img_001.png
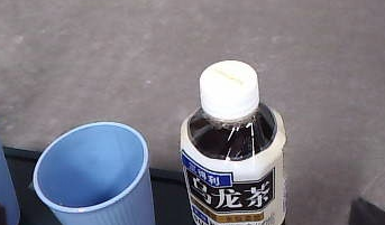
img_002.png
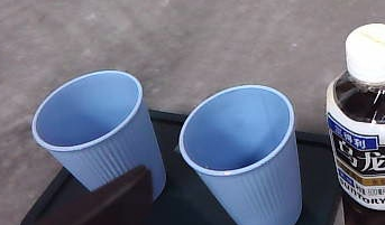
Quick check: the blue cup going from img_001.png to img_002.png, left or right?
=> right
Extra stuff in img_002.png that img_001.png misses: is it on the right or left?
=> left
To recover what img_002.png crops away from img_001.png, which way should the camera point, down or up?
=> up
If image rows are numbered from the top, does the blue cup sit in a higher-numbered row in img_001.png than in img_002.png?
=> yes
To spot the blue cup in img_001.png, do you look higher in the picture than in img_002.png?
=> no
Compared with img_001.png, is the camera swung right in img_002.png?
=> no
